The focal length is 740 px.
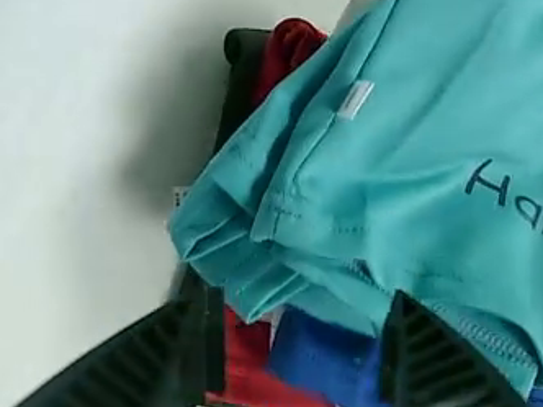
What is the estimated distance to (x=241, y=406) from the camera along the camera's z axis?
297 mm

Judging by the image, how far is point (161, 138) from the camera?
0.309 metres

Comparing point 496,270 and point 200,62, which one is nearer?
point 496,270

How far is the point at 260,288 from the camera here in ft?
0.824

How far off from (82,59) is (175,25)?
42mm

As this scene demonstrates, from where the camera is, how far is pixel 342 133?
0.237 m

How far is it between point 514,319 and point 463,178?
0.165 ft

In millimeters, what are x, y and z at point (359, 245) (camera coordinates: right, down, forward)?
(28, 14, 237)

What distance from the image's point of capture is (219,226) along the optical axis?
0.822ft

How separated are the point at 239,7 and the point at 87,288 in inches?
5.42

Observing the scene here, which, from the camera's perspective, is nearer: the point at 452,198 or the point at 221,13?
the point at 452,198

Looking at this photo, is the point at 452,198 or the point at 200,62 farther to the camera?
the point at 200,62

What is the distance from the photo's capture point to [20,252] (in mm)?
288

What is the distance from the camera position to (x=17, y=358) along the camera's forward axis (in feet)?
0.933

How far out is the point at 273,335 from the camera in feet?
0.913

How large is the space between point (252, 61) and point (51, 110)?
8.3 cm

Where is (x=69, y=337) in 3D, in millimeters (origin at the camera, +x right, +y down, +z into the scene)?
(-80, 53, 291)

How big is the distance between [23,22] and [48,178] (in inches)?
2.51

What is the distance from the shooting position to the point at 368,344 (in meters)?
0.262

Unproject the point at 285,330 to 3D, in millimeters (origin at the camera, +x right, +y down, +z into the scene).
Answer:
(5, 46, 264)

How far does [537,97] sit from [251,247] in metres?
0.116
